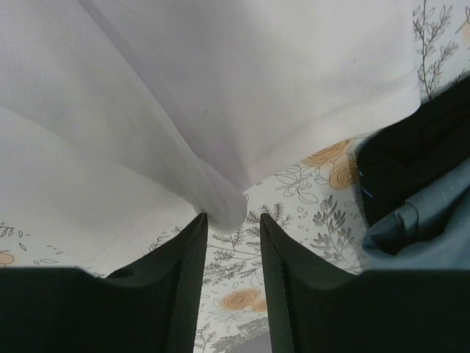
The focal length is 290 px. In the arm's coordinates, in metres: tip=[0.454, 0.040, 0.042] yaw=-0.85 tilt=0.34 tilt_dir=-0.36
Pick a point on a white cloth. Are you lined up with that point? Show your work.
White cloth: at (145, 108)
Spot straight below the gripper: (225, 198)
Error right in the picture ≈ -0.031 m
Error up in the picture ≈ 0.057 m
Picture right, in the arm's axes = (cos(yaw), sin(yaw)) = (cos(-0.85), sin(-0.85)) = (0.660, -0.751)
Picture up, in the arm's axes = (-sin(yaw), cos(yaw)) = (0.751, 0.660)
Move = error right * picture right + error up * picture up = -0.031 * (0.660, -0.751) + 0.057 * (0.751, 0.660) = (0.022, 0.061) m
Target = tip + move = (0.454, 0.040) + (0.022, 0.061) = (0.476, 0.101) m
Distance to move = sqrt(0.022^2 + 0.061^2) = 0.065 m
Lined up (within 0.02 m)? 0.065 >= 0.02, so no
